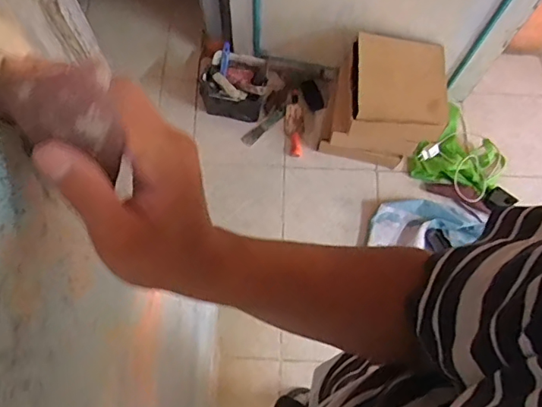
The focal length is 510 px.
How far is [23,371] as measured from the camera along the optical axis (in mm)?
299

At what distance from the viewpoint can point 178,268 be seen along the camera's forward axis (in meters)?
0.309

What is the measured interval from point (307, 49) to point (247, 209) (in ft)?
1.876

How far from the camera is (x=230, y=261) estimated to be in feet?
1.092

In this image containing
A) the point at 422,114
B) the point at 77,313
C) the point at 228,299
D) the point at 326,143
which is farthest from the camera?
the point at 326,143

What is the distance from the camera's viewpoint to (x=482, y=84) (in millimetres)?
1712

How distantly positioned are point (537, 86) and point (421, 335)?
1.625 metres

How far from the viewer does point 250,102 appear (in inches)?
66.42

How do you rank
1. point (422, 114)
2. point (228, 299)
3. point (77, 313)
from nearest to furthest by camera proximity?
point (228, 299) → point (77, 313) → point (422, 114)

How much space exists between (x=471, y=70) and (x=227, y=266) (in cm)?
158.3

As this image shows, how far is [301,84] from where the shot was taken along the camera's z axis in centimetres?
179.4

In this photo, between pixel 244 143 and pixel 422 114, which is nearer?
pixel 422 114

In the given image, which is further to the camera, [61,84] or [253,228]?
[253,228]

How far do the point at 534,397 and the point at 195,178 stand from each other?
0.196 meters

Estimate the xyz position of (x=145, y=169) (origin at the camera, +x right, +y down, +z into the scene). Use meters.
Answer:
(-0.065, -0.017, 0.264)

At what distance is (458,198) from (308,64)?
0.677m

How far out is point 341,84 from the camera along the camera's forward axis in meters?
1.555

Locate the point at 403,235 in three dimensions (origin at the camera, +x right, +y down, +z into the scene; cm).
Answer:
(42.2, 10.3, 162.7)

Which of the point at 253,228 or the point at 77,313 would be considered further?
the point at 253,228

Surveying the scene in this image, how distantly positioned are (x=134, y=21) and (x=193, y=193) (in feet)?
5.825

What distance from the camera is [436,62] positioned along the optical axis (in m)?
1.505

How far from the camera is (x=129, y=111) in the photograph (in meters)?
0.259

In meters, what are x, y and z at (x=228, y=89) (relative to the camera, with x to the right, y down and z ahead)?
(-0.131, -0.356, 1.593)
